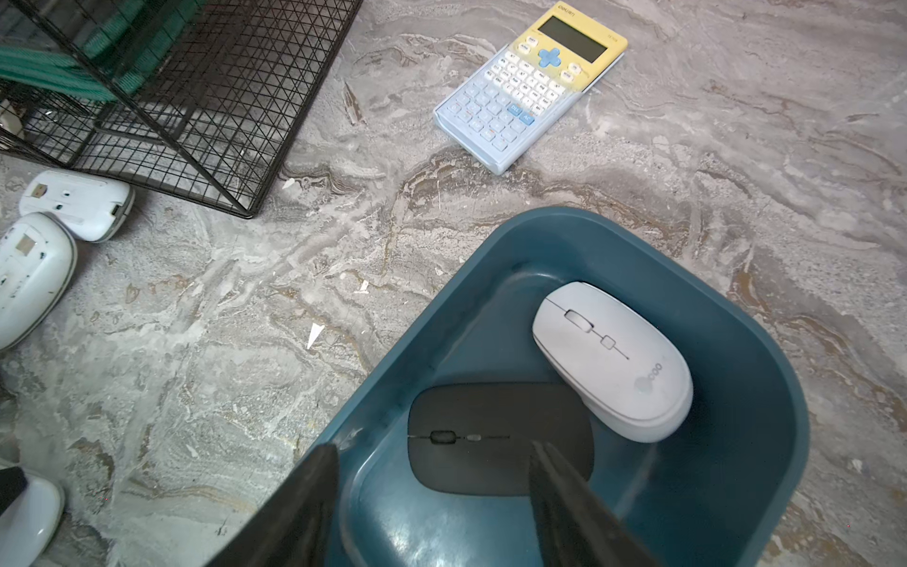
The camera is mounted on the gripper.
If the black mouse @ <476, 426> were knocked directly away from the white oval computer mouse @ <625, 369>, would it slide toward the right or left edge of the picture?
left
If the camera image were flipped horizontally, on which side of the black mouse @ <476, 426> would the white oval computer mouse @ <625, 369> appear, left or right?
left
